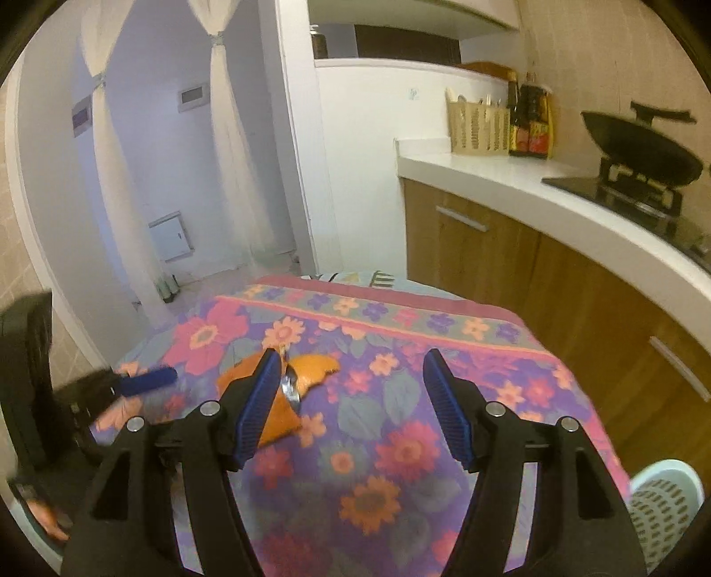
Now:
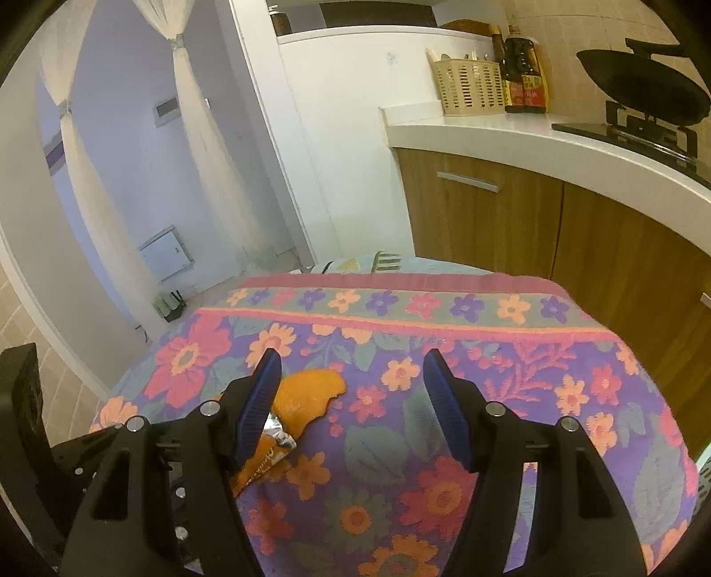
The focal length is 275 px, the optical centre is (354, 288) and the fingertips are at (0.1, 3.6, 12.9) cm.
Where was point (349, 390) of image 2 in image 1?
[343, 371]
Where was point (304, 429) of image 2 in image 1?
[307, 394]
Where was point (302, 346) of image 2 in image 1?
[310, 336]
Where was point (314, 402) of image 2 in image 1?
[316, 376]
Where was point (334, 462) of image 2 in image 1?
[330, 421]
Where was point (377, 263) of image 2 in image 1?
[375, 280]
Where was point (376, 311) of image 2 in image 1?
[370, 317]
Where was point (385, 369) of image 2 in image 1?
[373, 360]
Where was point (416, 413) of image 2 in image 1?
[394, 392]
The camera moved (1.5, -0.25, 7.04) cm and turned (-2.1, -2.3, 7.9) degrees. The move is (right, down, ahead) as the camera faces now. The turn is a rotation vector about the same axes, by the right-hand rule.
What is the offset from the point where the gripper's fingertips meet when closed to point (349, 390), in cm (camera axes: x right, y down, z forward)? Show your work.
In image 1: (343, 371)
Lens distortion: small
With the camera's turn undone = (343, 371) rotated by (2.1, 2.3, -7.9) degrees = (365, 360)
Shift in y = 360 - 390 = -30 px
Pixels from centre = 360 - 288 = 72 px
Depth = (focal length * move down - pixels from centre * move ahead) / shift = (275 * (-0.25) - 72 * 7.04) / (-30) = (-68.75 - 506.88) / (-30) = -575.63 / (-30) = 19.2 cm
Right of the camera ≈ -0.4 cm
Down from the camera ≈ 7.5 cm
Offset = (right, down, depth) - fingertips = (-0.4, 7.5, 19.2) - (0.1, 3.6, 12.9) = (-0.5, 3.9, 6.3) cm
Between the fingers? no
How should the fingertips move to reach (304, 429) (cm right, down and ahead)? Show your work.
In image 1: (307, 394)
Lens distortion: too large to triangulate
Depth ≈ 16.6 cm
Right of the camera ≈ -3.4 cm
Down from the camera ≈ 9.6 cm
Offset = (right, down, depth) - fingertips = (-3.4, 9.6, 16.6) - (0.1, 3.6, 12.9) = (-3.5, 6.0, 3.7) cm
Between the fingers? no
